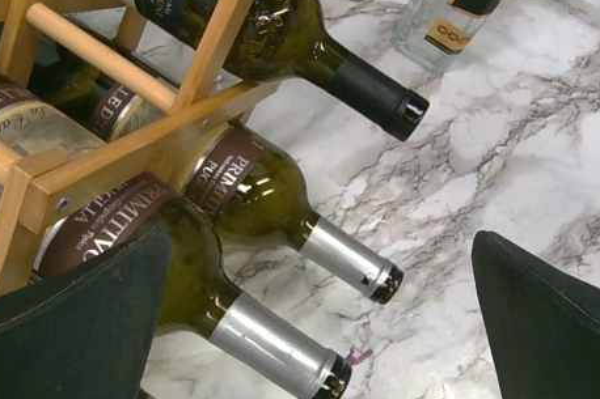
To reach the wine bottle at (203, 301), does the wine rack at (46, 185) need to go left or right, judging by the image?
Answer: right
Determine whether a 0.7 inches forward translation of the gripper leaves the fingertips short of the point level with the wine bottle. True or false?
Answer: true
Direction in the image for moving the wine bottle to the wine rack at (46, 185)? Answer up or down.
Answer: up
